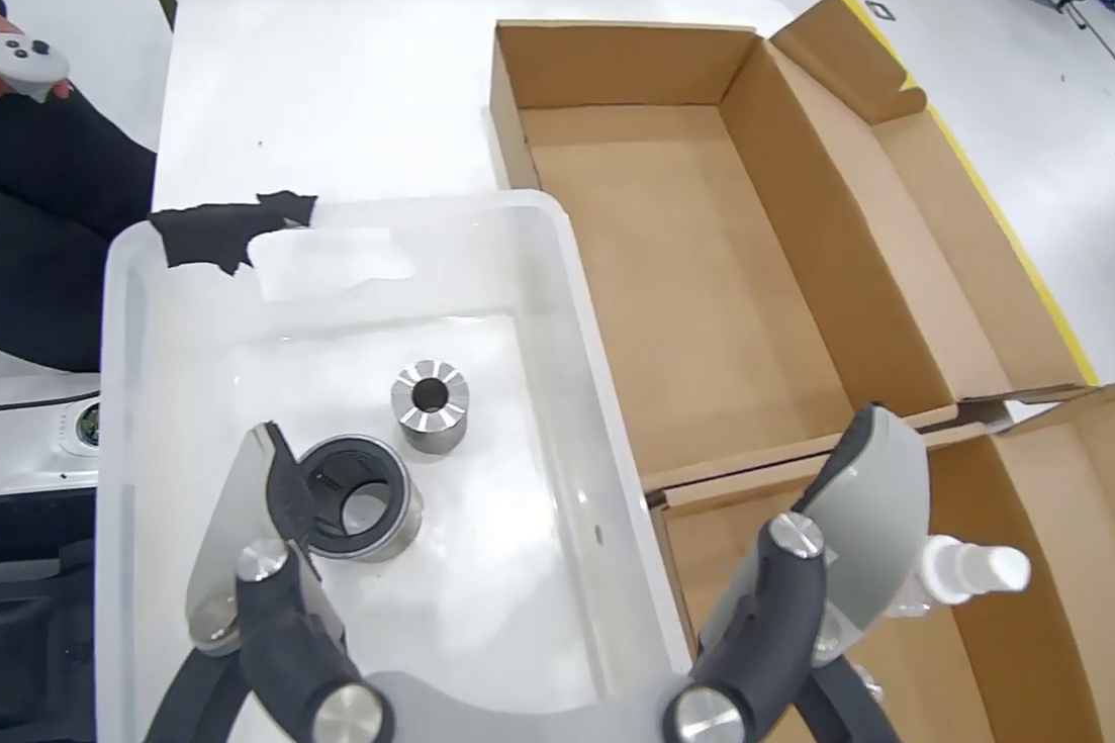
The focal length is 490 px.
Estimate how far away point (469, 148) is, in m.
0.363
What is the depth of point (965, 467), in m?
0.280
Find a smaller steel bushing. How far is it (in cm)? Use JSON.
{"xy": [430, 427], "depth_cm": 23.3}
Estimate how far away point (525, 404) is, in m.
0.297
